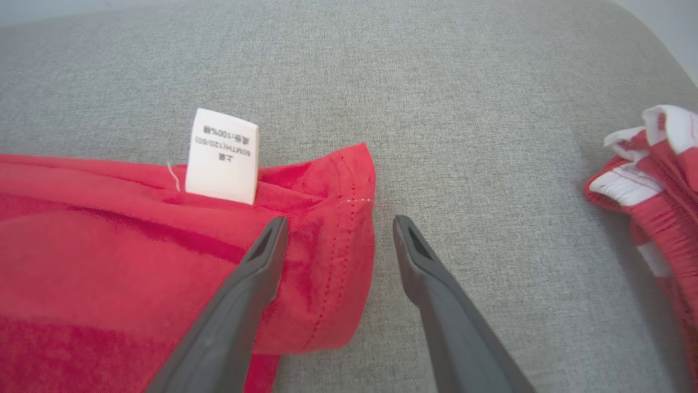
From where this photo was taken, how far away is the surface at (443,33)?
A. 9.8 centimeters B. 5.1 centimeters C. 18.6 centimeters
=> C.
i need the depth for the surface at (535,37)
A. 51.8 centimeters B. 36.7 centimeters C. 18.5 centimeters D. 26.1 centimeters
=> C.
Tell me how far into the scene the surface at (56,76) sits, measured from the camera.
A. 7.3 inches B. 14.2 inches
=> A.
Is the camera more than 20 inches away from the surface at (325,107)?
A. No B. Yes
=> A.
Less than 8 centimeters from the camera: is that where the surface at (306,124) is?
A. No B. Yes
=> A.
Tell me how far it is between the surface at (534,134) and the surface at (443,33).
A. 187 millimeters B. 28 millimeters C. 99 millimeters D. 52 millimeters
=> C.
